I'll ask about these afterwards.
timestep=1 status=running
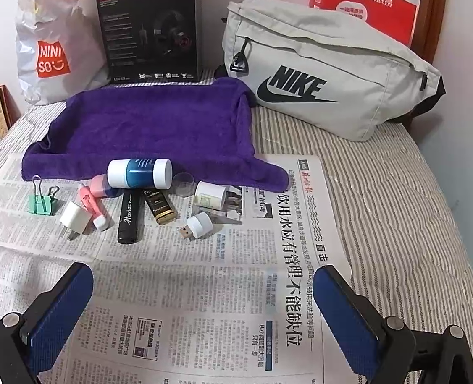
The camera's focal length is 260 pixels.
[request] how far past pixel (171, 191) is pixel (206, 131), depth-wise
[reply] 7.9cm more distance.
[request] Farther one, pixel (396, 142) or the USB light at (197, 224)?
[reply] Pixel (396, 142), I'd say.
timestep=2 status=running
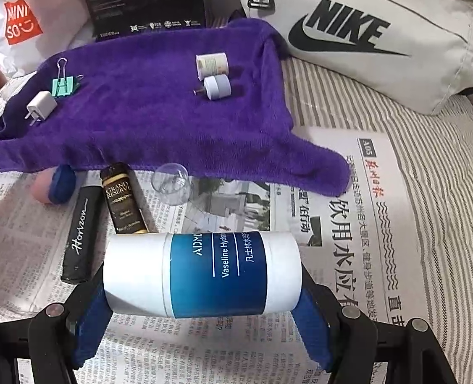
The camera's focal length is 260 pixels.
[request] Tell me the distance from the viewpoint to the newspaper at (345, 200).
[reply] 18.3cm or so.
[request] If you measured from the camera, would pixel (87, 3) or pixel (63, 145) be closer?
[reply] Pixel (63, 145) is closer to the camera.
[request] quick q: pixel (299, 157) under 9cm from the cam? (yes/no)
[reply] No
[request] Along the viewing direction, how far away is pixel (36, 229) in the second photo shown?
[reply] Roughly 17.0cm from the viewpoint.
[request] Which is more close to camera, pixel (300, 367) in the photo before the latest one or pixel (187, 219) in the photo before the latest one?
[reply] Pixel (300, 367) in the photo before the latest one, by the look of it.
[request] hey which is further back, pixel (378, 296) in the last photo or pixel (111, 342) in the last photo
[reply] That's pixel (378, 296) in the last photo.
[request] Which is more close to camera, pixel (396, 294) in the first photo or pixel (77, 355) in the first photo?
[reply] Pixel (77, 355) in the first photo is nearer the lens.
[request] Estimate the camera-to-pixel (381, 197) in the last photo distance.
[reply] I'd estimate 18.2cm.
